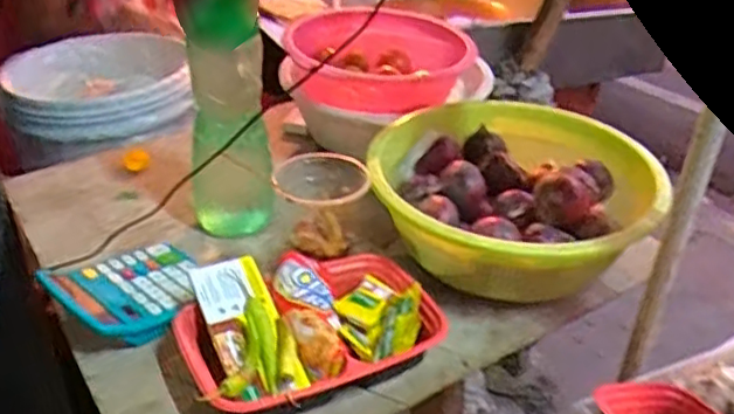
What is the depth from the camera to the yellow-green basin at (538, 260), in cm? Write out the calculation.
Opposite edges: (371, 186), (672, 188)
True size across the line of sight ≈ 32.2 cm
Apparent size = √((672 - 371)² + (188 - 186)²) = 301 px
Focal length ≈ 730 px
Distance = focal length × true size / apparent size = 730 × 32.2 / 301 = 78.1 cm
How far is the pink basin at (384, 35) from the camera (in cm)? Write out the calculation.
Opposite edges: (282, 42), (477, 56)
True size across the line of sight ≈ 26.5 cm
Apparent size = √((477 - 282)² + (56 - 42)²) = 196 px
Distance = focal length × true size / apparent size = 730 × 26.5 / 196 = 98.7 cm
